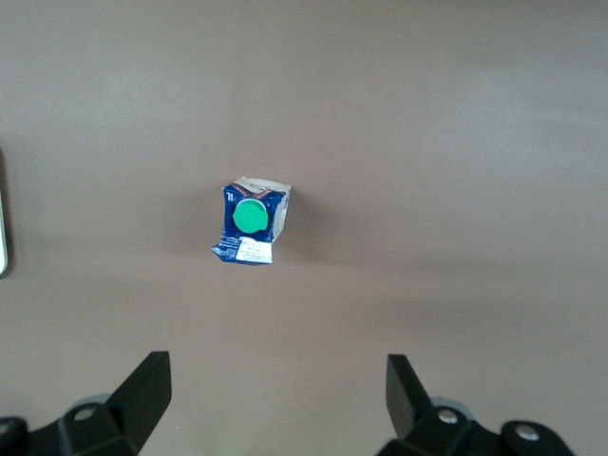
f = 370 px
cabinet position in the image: Not in frame.
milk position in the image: <250, 222>
